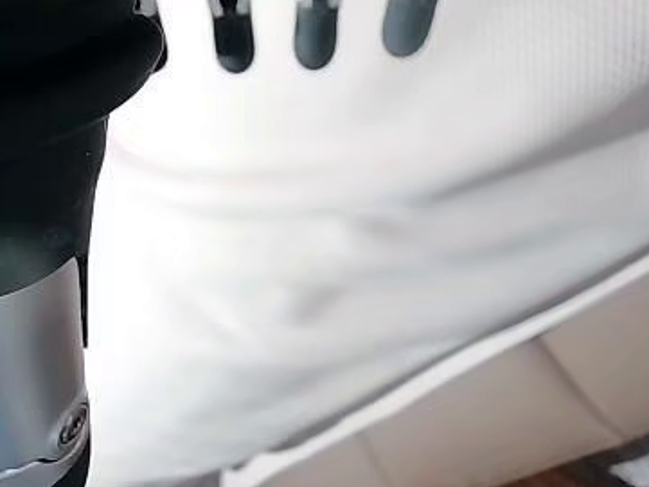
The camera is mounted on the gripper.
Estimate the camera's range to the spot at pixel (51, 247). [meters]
0.067

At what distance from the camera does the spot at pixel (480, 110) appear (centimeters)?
25.2

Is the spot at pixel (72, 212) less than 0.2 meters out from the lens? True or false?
True.

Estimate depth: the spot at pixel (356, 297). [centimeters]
35.9

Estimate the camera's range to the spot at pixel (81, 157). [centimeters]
6.4

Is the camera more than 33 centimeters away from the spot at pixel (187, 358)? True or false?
True.

